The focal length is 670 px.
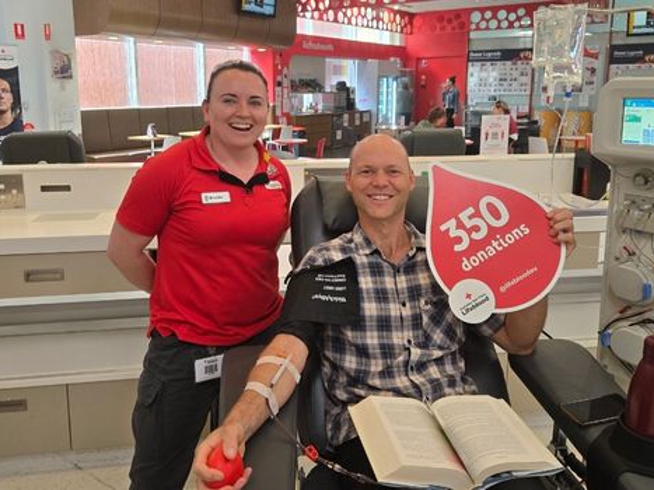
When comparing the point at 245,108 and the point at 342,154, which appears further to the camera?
the point at 342,154

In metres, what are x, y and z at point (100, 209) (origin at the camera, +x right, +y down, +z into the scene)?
(-1.01, -0.16, 2.95)

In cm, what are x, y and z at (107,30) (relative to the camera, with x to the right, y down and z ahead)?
(-258, -252, 782)

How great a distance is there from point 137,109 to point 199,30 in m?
1.61

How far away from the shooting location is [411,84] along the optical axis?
15577 mm

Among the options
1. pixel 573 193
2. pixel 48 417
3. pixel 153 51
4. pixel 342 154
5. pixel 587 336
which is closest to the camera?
pixel 48 417

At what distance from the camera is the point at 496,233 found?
1.63 meters

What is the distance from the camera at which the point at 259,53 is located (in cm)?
1164

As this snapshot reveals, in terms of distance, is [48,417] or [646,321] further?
[48,417]

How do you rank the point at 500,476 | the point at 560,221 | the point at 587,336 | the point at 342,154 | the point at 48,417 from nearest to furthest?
the point at 500,476 → the point at 560,221 → the point at 48,417 → the point at 587,336 → the point at 342,154

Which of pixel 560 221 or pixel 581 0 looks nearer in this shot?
pixel 560 221

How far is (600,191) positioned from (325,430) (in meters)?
2.40

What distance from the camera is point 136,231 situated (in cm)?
165

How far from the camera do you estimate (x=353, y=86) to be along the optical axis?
15.8m

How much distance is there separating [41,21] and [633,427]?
24.2 feet

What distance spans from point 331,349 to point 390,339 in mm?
151

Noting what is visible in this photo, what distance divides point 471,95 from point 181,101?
22.0 ft

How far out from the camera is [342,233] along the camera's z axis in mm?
1822

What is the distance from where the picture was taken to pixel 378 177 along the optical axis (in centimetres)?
169

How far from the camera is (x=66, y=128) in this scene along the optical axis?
7.36m

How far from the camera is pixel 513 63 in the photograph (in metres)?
13.9

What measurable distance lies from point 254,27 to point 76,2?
2.85 meters

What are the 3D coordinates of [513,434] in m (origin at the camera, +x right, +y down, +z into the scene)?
(0.39, 0.39, 1.38)
